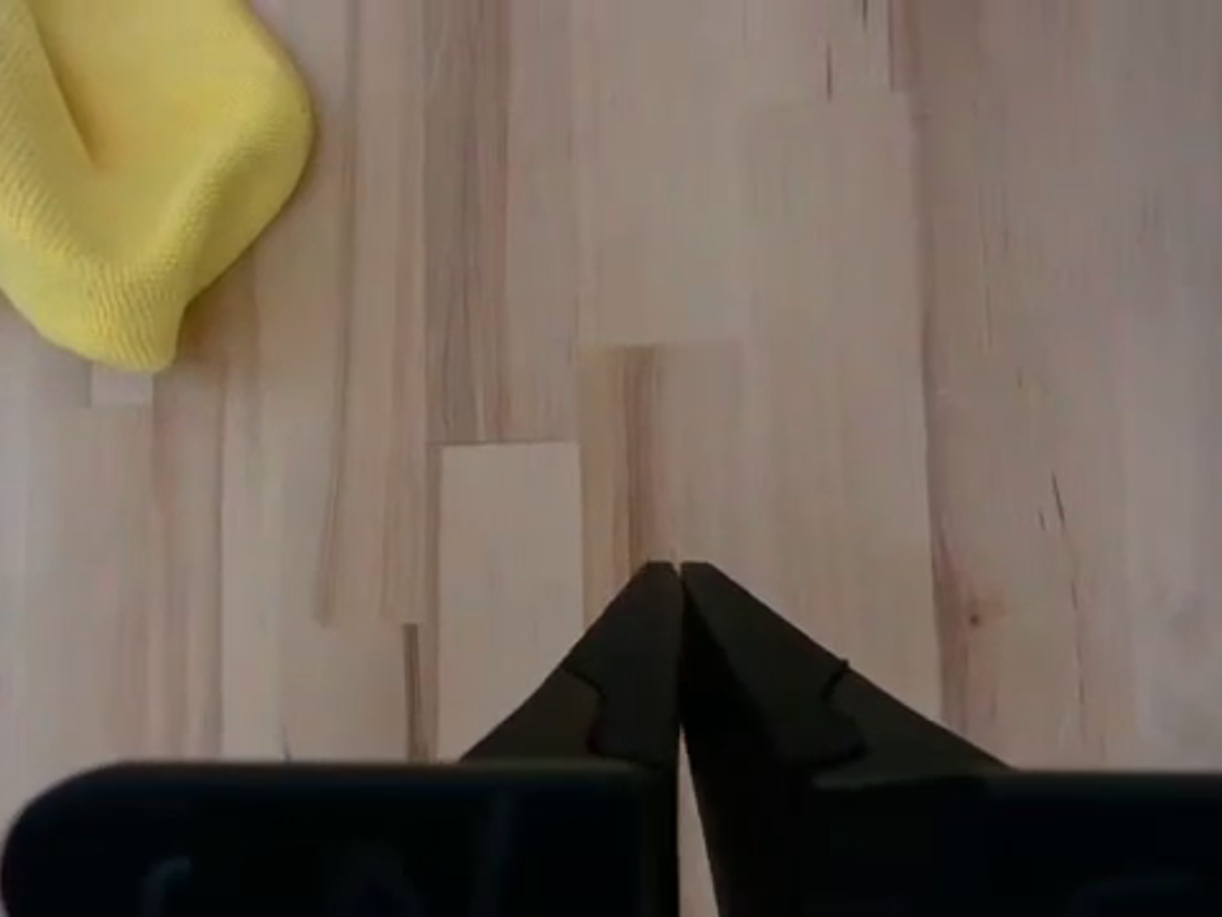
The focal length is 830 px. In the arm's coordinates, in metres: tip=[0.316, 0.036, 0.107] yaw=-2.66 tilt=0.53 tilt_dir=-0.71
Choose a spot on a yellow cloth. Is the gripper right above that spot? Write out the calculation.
Yellow cloth: pixel (64, 138)
Spot straight below the gripper: (743, 596)
Offset right in the image ≈ -0.186 m
Offset up in the image ≈ 0.130 m
Image right, in the arm's axes = (cos(yaw), sin(yaw)) = (cos(-2.66), sin(-2.66)) = (-0.886, -0.463)
Image up, in the arm's axes = (-sin(yaw), cos(yaw)) = (0.463, -0.886)
Move = offset right * image right + offset up * image up = -0.186 * (-0.886, -0.463) + 0.130 * (0.463, -0.886) = (0.225, -0.029) m
Target = tip + move = (0.316, 0.036) + (0.225, -0.029) = (0.541, 0.007) m
Length of the move = sqrt(0.225^2 + (-0.029)^2) = 0.227 m
Lined up (within 0.02 m)? 0.227 >= 0.02, so no
